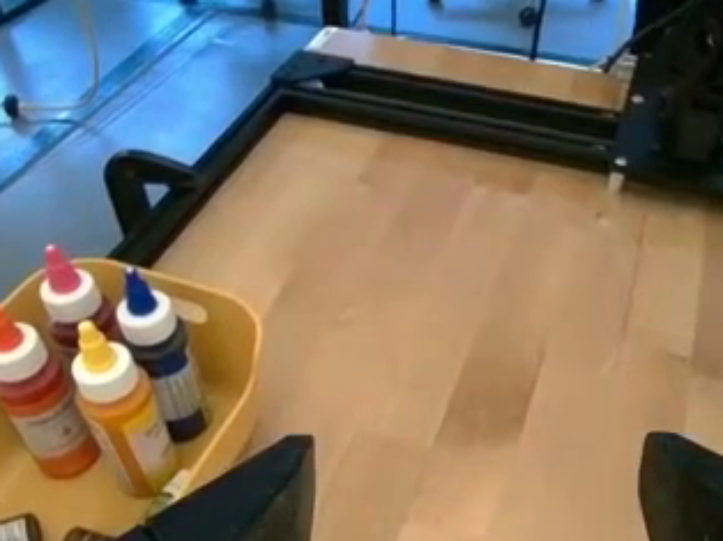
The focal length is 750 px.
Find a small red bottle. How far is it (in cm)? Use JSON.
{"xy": [31, 385], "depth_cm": 36.5}
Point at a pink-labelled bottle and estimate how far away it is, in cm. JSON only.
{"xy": [77, 305], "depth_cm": 38.5}
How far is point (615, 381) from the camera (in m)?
0.478
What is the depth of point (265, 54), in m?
2.561
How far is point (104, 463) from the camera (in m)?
0.424
